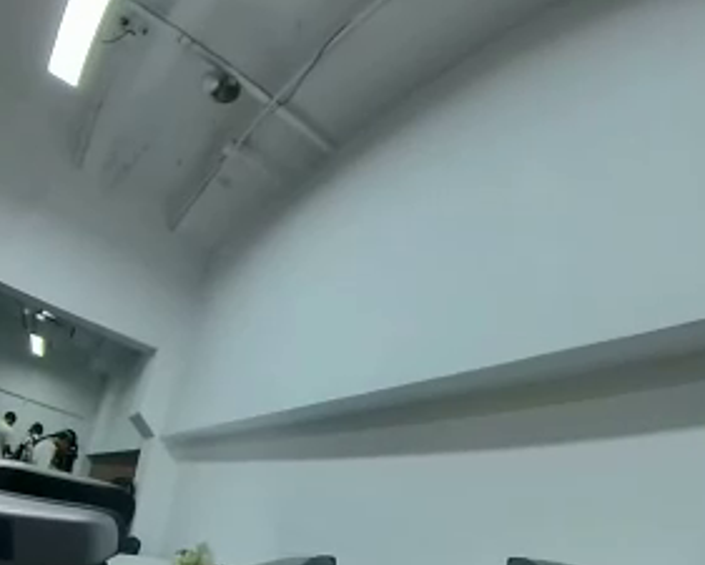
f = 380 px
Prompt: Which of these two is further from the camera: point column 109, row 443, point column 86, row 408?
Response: point column 86, row 408

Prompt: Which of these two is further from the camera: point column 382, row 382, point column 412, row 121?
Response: point column 412, row 121

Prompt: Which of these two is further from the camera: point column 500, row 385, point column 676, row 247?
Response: point column 500, row 385

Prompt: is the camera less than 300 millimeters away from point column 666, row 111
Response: no

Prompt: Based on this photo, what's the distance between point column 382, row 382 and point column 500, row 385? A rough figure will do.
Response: approximately 331 millimeters

